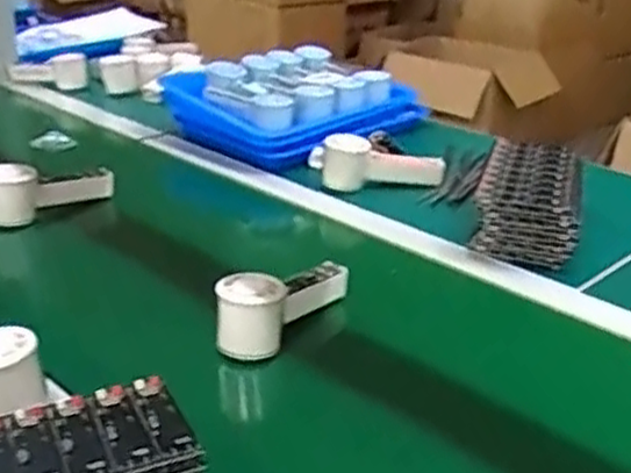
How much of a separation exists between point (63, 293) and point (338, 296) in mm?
471

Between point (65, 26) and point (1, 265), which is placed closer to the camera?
point (1, 265)

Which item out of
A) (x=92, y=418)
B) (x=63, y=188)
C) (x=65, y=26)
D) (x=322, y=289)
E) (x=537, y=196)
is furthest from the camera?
(x=65, y=26)

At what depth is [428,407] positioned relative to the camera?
69.0 cm

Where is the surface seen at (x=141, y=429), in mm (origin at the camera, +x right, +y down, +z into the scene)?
(-106, 117, 517)

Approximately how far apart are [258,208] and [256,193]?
0.069ft

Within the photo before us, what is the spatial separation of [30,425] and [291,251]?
65.6 centimetres

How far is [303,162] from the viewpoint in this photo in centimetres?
124.2

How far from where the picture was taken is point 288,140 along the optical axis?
121.0cm

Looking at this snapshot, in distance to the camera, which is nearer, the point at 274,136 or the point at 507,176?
the point at 507,176

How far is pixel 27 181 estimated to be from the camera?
39.41 inches

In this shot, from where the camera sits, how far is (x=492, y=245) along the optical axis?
0.911 m

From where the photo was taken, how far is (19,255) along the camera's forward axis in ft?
3.463

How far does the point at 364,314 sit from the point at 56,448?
0.521 metres

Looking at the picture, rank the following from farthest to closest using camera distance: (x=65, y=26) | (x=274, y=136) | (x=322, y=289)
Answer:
(x=65, y=26) → (x=274, y=136) → (x=322, y=289)

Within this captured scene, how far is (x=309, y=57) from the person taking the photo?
1.432 metres

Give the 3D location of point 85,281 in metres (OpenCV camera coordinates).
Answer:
(-0.303, 0.060, 1.121)

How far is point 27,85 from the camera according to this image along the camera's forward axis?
1.729m

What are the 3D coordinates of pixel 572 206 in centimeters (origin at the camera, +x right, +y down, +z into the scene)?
(26.6, -3.1, 88.0)

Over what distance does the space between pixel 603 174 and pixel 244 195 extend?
0.464m

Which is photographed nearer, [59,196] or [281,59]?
[59,196]

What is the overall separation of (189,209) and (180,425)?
615 millimetres

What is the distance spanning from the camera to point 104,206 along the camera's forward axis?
1088 millimetres
